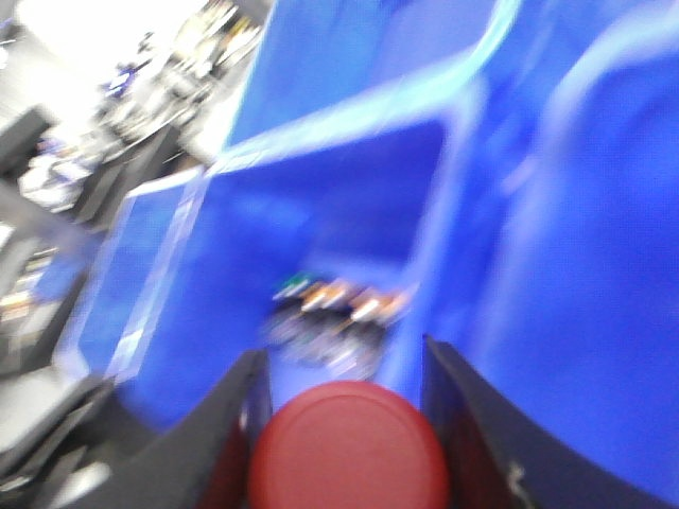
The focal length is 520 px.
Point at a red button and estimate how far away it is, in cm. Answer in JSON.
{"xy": [347, 445], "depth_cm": 9.2}
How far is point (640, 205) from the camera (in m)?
0.24
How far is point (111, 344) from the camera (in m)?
0.92
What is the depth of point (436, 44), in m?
0.62
